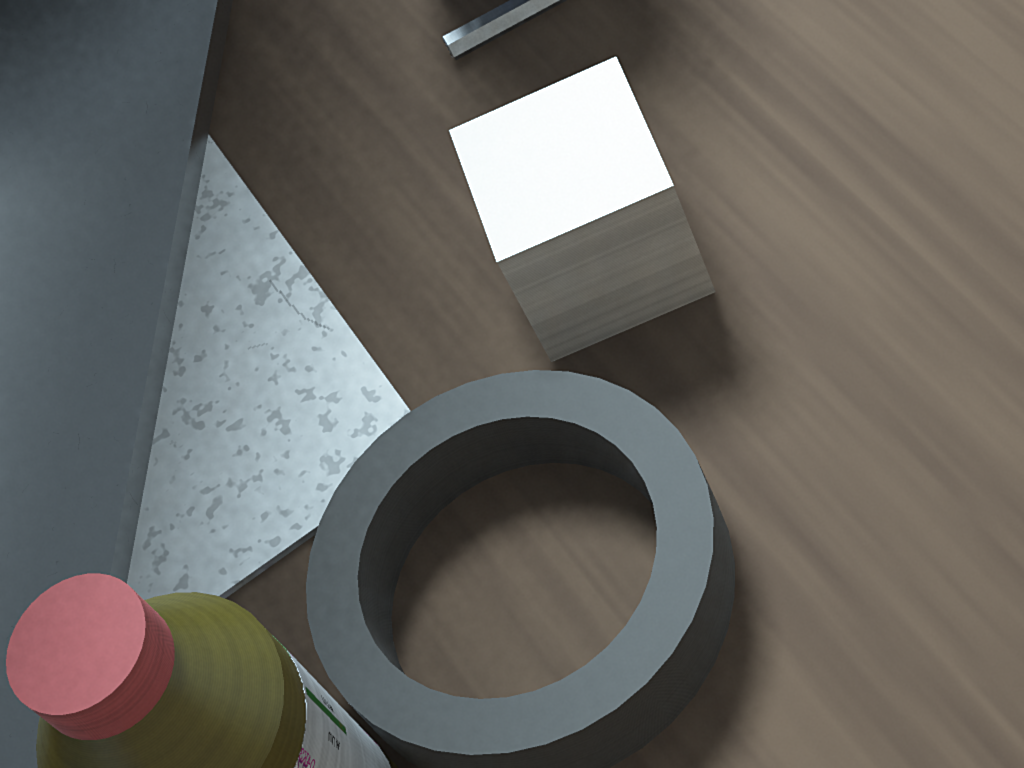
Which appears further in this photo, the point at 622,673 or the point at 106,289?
the point at 106,289

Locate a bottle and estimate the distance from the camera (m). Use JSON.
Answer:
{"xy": [171, 685], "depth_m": 0.397}

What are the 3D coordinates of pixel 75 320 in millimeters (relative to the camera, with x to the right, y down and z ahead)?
(-127, -19, 586)

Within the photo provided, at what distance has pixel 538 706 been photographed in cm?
46.1

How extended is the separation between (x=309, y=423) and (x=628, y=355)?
3.56 inches

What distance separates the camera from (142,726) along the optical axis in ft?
1.296

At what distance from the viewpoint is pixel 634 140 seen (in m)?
0.510

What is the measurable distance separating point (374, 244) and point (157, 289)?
64 mm

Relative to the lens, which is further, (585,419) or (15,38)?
(15,38)

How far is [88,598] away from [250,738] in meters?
0.044

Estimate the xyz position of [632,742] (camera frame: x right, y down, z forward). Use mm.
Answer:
(28, 84, 470)

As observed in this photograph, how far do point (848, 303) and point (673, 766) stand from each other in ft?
0.433

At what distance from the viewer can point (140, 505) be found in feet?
1.820

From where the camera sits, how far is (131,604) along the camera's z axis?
39.2 cm

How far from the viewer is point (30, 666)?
1.284ft

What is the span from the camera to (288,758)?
0.415 m

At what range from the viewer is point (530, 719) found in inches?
18.12

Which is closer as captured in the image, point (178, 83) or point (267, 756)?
point (267, 756)
